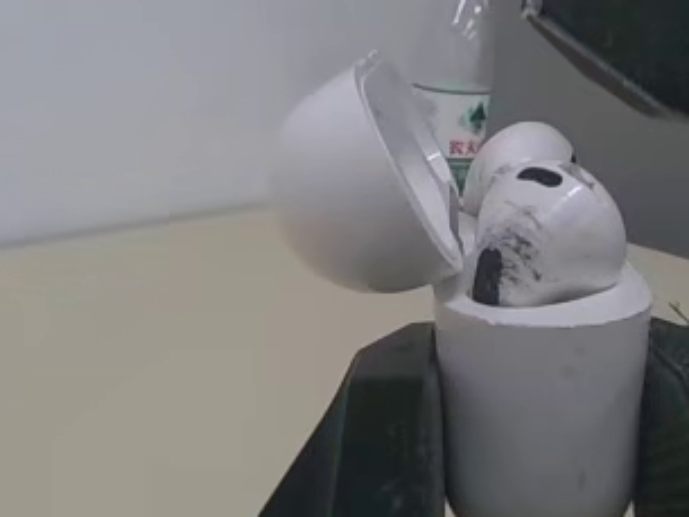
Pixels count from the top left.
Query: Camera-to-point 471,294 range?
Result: 0.079 m
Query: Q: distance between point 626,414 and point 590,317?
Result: 0.011 m
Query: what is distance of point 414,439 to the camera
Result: 0.072 m
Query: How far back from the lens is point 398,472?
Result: 0.068 m
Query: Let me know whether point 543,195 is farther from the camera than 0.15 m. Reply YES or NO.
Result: NO
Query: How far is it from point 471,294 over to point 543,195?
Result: 0.011 m
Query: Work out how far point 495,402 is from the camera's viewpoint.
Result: 0.077 m
